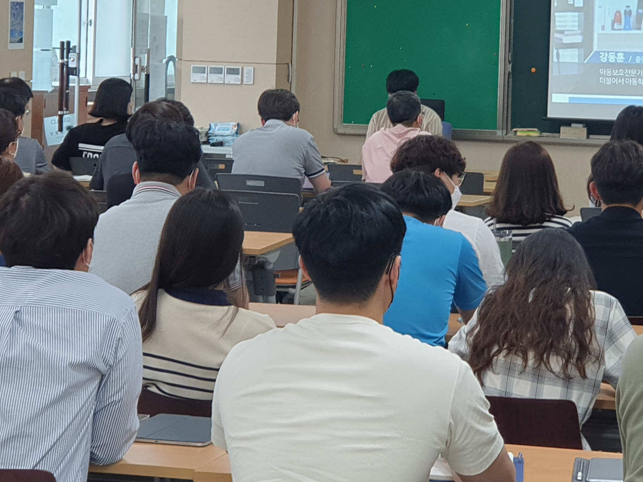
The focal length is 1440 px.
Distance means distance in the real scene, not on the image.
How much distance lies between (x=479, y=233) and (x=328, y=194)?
2.20 meters

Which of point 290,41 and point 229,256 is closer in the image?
point 229,256

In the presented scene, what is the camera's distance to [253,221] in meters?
6.90

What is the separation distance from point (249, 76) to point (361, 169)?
2.07m

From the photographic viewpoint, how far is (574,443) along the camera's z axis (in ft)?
10.2

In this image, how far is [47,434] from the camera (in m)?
2.66

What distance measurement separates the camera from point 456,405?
2300 millimetres

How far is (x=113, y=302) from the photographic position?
107 inches

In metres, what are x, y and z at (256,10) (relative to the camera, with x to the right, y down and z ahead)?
(-0.50, -1.79, 11.12)

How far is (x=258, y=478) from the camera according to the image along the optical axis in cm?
236

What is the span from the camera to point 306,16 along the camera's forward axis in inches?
447

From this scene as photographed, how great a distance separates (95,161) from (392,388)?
568 centimetres

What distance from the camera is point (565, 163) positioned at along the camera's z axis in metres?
10.8

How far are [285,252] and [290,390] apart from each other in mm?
4470

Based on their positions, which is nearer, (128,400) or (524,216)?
(128,400)

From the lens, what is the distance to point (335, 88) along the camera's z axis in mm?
11355

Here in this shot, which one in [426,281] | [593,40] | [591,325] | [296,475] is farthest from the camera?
[593,40]

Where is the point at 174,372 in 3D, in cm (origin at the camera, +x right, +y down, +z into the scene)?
(-34, 30, 336)

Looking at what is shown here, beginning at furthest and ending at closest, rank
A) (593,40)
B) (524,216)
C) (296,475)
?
1. (593,40)
2. (524,216)
3. (296,475)

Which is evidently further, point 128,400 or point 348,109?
point 348,109

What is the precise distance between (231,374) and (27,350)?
1.44 feet

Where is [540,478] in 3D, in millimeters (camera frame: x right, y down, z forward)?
(413, 448, 2703)

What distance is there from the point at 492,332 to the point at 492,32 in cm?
781
